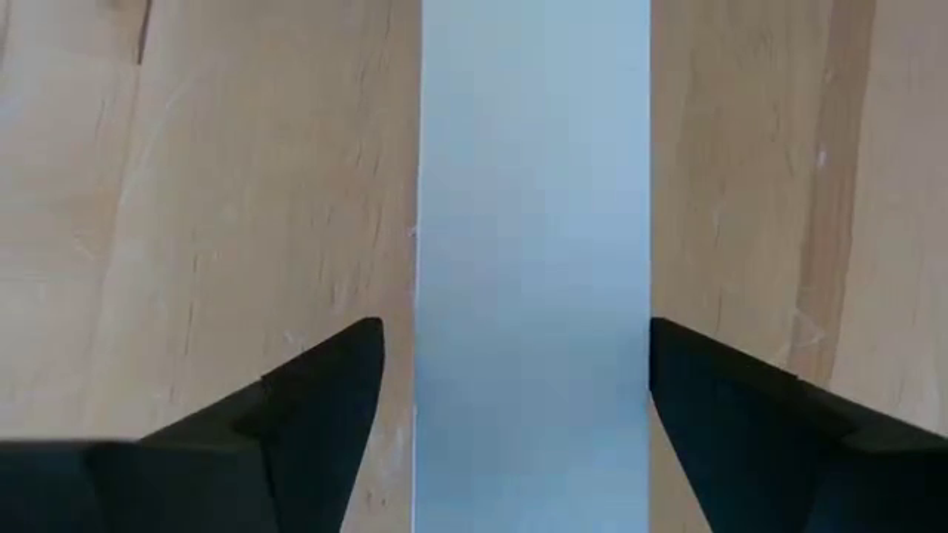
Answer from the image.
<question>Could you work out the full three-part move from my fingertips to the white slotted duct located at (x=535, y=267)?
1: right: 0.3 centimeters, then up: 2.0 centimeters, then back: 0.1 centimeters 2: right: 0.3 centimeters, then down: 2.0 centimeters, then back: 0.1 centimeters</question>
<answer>1</answer>
